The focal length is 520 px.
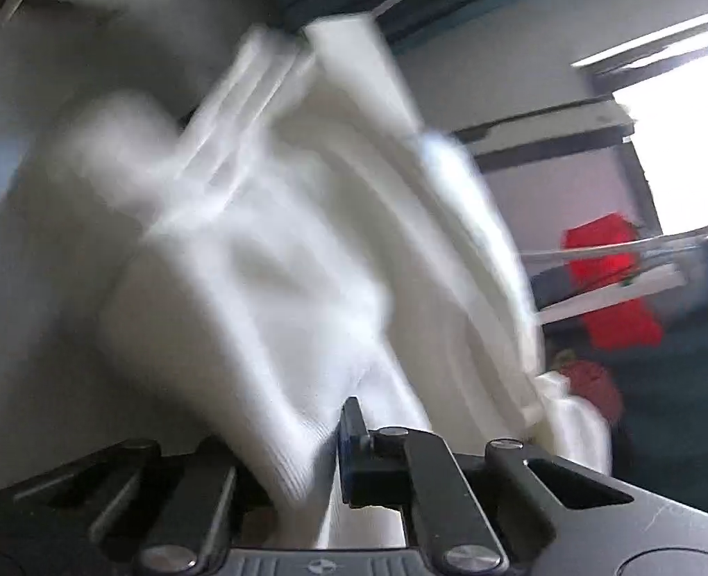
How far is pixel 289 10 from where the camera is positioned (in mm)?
1713

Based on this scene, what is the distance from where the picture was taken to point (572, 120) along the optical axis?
3.232 ft

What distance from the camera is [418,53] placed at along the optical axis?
5.577 feet

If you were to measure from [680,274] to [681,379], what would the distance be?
654 mm

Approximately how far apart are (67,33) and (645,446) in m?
2.072

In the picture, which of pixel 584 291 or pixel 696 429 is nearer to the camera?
pixel 584 291

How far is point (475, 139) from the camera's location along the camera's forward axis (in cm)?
120.0

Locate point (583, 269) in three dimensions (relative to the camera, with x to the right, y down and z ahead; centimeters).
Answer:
(57.8, -4.6, 122.0)

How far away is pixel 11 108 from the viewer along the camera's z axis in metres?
0.799

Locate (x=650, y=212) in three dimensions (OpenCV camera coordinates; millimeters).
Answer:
(966, -239, 1480)

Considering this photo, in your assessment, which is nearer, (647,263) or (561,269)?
(647,263)

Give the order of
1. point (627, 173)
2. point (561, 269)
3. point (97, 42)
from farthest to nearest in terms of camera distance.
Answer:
1. point (627, 173)
2. point (561, 269)
3. point (97, 42)

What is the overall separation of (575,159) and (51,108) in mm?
1483

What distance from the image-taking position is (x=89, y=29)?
1000mm

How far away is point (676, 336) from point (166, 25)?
177.6 centimetres

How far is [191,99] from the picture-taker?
1.241 m

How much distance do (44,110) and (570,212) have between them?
150.8 centimetres

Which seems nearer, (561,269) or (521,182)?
(561,269)

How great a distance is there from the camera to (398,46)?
164.5 cm

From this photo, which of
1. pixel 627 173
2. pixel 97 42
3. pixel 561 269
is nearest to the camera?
pixel 97 42

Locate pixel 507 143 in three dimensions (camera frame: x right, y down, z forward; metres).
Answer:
(0.337, -0.311, 1.068)

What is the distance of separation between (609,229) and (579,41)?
27.61 inches

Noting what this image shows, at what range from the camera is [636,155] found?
57.72 inches
